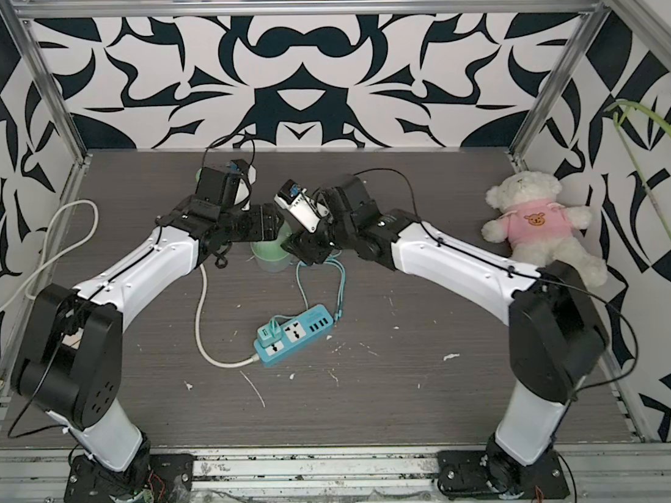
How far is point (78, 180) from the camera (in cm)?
120.9
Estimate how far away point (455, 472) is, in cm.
75.3
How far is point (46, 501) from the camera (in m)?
0.731
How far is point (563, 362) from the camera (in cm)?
47.7
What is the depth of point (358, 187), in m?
0.693
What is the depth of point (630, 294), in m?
0.889
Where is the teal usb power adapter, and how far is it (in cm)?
(267, 334), 82.9 cm
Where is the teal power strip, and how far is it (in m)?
(310, 326), 0.887 m
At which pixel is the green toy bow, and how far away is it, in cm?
(617, 109), 90.6 cm
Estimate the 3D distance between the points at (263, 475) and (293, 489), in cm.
5.3
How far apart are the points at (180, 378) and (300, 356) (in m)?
0.228
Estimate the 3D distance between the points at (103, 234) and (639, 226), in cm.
108.4
